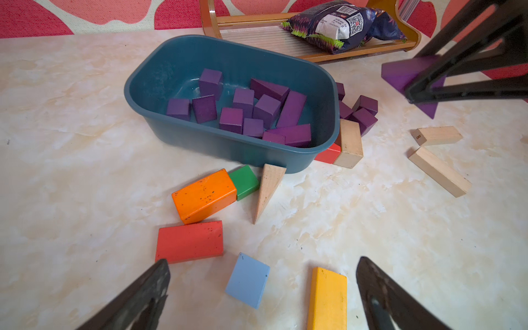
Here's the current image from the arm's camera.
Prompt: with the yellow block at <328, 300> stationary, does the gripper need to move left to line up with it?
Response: no

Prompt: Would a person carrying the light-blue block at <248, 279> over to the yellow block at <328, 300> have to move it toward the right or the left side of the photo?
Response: right

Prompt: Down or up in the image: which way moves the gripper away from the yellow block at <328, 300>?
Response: up

